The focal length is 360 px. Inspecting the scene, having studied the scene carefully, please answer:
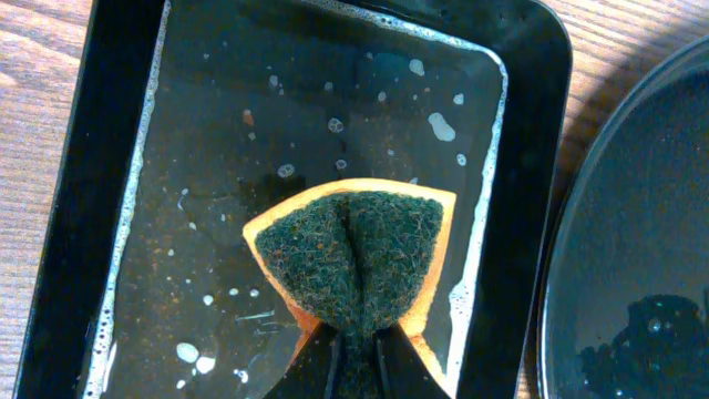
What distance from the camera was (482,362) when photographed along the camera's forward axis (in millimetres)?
180

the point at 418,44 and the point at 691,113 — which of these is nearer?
the point at 418,44

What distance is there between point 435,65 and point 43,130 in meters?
0.18

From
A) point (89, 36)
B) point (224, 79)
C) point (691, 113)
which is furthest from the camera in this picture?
point (691, 113)

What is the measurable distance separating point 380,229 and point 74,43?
0.16m

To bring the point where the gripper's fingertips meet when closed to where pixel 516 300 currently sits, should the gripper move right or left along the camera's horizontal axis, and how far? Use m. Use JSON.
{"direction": "right", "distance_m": 0.076}

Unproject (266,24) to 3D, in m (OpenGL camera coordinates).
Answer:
(-0.042, 0.082, -0.167)

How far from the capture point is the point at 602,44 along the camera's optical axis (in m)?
0.22

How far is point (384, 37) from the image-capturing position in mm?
180

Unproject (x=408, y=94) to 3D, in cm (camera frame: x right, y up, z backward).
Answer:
(2.6, 5.4, -18.3)

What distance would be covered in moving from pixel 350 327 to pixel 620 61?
245 millimetres

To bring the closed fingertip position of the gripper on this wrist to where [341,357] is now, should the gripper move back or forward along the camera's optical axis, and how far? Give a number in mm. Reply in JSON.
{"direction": "back", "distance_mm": 19}

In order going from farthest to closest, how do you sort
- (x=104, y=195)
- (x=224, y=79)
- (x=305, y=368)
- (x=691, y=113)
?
(x=691, y=113)
(x=224, y=79)
(x=104, y=195)
(x=305, y=368)

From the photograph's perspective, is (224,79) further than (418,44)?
No

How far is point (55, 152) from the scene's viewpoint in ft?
0.49

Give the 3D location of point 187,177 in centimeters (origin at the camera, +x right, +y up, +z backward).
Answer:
(-7.5, 1.0, -15.9)

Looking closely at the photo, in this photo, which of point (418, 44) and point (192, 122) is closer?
point (192, 122)

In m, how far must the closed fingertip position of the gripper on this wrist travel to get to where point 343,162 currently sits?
0.10

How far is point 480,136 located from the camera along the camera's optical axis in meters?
0.19

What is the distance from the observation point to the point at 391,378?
61mm

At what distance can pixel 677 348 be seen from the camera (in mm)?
225

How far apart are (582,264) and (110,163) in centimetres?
24.3

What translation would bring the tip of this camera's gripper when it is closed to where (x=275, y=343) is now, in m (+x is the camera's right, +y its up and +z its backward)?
(-0.038, -0.033, -0.074)

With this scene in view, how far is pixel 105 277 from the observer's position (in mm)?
150

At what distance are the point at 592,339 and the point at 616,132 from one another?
0.12 m

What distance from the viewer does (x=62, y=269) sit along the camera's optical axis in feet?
0.40

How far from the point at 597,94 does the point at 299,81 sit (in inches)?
7.05
